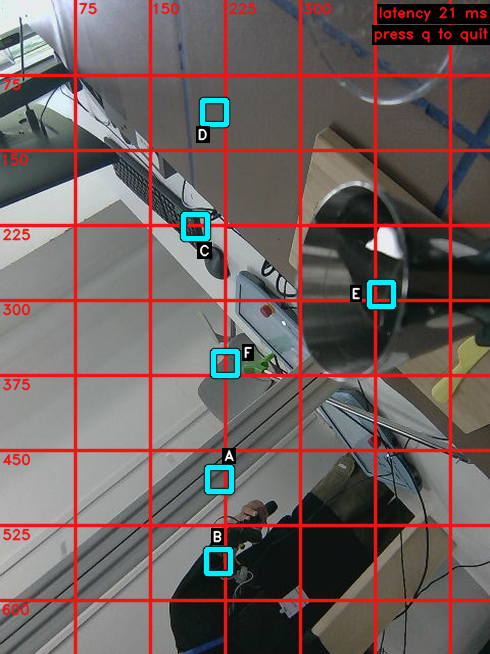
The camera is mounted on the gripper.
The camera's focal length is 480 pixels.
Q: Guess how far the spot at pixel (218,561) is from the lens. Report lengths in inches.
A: 61.4 inches
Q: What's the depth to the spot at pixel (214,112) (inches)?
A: 24.8 inches
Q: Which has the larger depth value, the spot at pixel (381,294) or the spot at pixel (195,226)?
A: The spot at pixel (195,226)
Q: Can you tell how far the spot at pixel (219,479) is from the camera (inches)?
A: 24.1 inches
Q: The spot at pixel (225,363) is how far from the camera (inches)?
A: 89.2 inches
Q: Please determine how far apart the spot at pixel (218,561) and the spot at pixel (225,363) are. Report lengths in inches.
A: 36.4 inches
